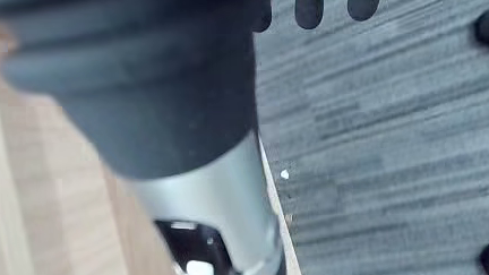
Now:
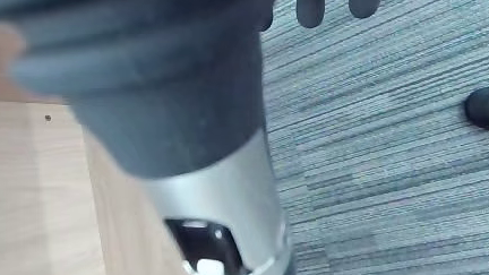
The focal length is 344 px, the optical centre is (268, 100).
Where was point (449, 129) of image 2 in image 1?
[458, 52]
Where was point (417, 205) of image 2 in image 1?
[424, 128]
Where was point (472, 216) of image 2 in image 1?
[480, 134]
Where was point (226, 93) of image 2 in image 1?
on the gripper
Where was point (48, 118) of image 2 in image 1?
hidden
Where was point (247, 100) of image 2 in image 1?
on the gripper
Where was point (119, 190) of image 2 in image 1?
hidden
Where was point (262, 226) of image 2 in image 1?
on the gripper
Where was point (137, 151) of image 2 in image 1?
on the gripper
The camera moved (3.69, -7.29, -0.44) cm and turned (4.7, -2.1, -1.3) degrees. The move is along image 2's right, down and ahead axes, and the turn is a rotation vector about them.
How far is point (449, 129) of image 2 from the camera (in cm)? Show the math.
Same point in image 1: (458, 52)
Lens distortion: small
With the camera's turn undone = (458, 52) rotated by (-4.7, 2.1, 1.3) degrees = (474, 84)
Disparity in y = 84 − 129 = -45 px
Pixels from centre = 84 − 100 = -16 px
Depth = (focal length × move down − pixels from centre × move ahead) / disparity = (344 × (-7.29) − (-16) × (-0.44)) / (-45) = (-2507.76 − 7.04) / (-45) = -2514.8 / (-45) = 55.9 cm
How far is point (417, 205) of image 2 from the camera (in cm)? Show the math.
Same point in image 1: (424, 128)
Lens distortion: small
With the camera's turn undone = (424, 128) rotated by (-4.7, 2.1, 1.3) degrees = (440, 161)
Disparity in y = 161 − 205 = -44 px
Pixels from centre = 161 − 100 = 61 px
Depth = (focal length × move down − pixels from centre × move ahead) / disparity = (344 × (-7.29) − 61 × (-0.44)) / (-44) = (-2507.76 − (-26.84)) / (-44) = -2480.92 / (-44) = 56.4 cm
